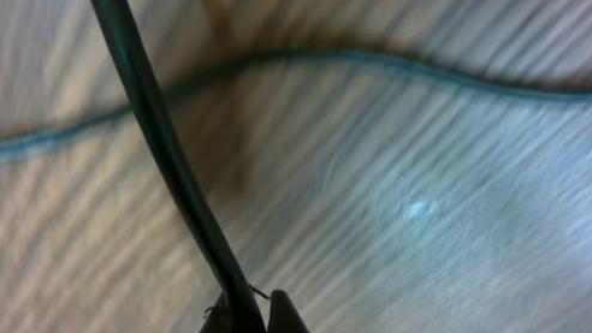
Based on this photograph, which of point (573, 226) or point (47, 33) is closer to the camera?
point (47, 33)

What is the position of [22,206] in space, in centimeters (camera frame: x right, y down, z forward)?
(-8.9, 1.3, 12.0)

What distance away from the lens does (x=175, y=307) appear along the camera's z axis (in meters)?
0.14

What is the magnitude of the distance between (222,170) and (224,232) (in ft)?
0.07

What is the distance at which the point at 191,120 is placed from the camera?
0.10 metres

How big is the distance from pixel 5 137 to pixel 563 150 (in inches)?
6.07

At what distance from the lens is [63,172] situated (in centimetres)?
11.3

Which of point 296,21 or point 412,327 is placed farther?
point 412,327

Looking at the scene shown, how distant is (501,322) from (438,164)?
0.07 m

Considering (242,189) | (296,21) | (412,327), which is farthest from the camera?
(412,327)

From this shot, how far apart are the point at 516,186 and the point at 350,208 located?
0.148 ft

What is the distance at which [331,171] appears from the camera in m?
0.11

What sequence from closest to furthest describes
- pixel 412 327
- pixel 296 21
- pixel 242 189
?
pixel 296 21 < pixel 242 189 < pixel 412 327

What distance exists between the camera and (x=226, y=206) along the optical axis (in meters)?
0.12

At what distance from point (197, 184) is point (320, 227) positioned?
0.04 m

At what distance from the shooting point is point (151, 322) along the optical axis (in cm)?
14.6

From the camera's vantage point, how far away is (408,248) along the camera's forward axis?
4.85 inches

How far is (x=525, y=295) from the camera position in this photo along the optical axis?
13.1 centimetres

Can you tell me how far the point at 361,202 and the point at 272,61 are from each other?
0.157ft

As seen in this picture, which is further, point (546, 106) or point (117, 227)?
point (117, 227)

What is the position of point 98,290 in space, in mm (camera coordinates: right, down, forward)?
(-73, 46, 138)

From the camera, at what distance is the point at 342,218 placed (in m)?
0.12

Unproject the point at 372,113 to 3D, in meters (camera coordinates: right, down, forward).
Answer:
(0.019, -0.014, 0.101)
